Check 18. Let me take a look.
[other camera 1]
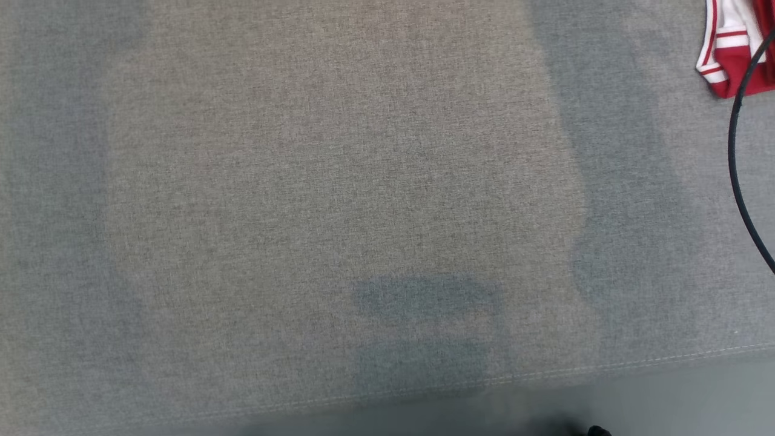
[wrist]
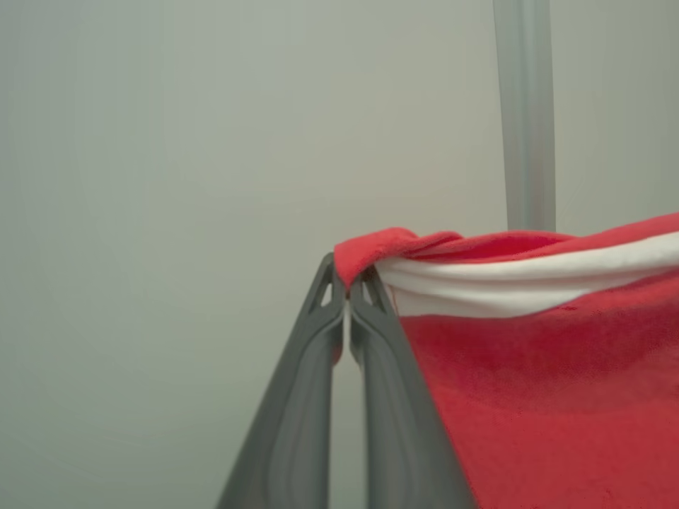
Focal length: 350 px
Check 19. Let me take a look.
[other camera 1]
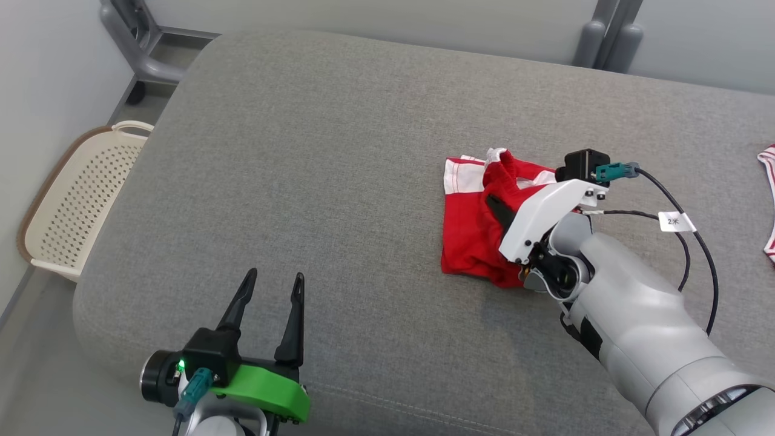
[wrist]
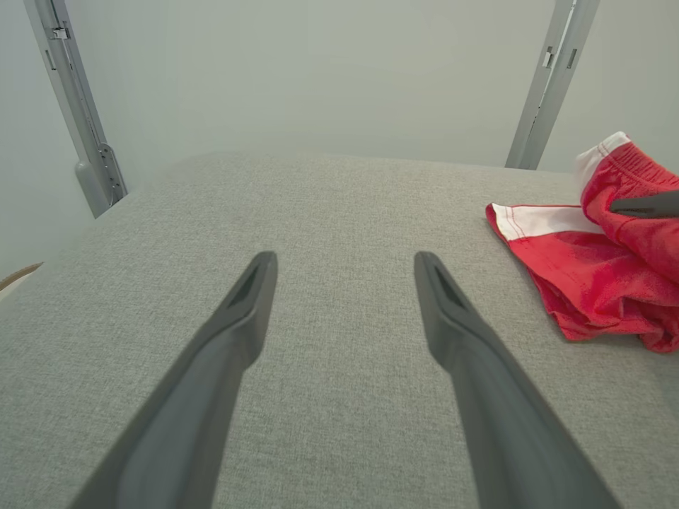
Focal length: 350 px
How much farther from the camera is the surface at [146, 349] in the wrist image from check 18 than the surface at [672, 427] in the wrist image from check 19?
0.209 m
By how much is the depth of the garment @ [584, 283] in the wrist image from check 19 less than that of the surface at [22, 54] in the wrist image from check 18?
0.054 m
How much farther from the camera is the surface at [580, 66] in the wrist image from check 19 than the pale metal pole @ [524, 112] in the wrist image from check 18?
0.242 m
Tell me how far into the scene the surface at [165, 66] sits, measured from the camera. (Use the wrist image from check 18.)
0.328 m
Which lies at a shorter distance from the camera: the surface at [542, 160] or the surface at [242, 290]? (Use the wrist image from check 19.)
the surface at [242, 290]
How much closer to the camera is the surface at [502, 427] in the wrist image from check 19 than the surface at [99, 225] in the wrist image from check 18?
0.297 m
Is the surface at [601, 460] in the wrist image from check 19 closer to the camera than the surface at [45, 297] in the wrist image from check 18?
yes
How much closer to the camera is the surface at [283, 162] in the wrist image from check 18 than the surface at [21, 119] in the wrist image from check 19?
0.196 m
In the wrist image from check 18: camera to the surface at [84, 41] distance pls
0.306 m
